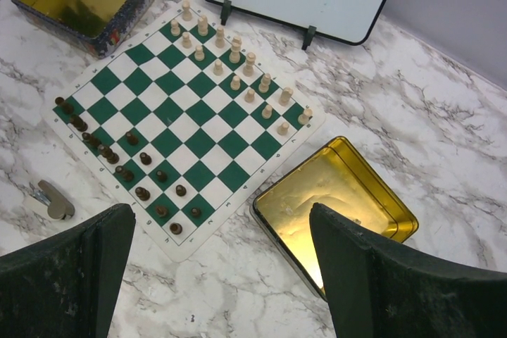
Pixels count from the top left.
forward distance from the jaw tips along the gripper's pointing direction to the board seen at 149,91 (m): 0.338
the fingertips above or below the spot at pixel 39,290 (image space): above
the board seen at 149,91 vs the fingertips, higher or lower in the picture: higher
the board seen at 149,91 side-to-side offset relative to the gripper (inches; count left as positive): 5.0
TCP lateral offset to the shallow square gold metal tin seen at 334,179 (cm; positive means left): -16.7
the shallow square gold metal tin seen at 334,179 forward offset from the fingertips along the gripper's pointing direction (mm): 215
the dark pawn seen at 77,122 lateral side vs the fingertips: left
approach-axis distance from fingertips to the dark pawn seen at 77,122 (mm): 264
